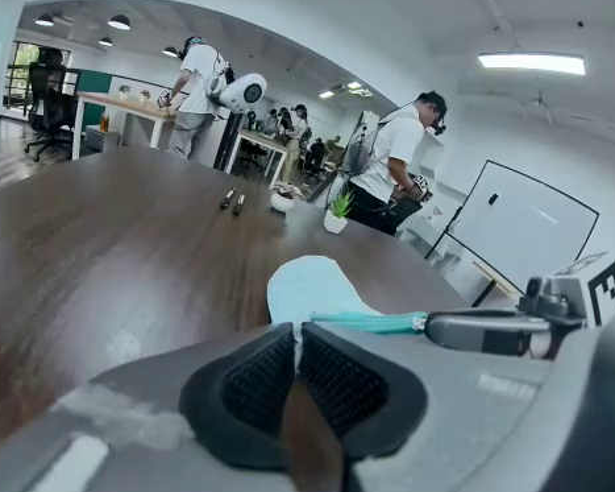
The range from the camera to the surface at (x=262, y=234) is 15.3 inches.
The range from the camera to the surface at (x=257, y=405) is 3.0 inches.
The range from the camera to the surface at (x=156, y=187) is 13.2 inches.
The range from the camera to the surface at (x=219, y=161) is 91.6 inches.
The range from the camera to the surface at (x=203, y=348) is 2.9 inches.
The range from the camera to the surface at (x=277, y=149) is 97.6 inches.
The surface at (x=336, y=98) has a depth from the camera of 168.5 inches.
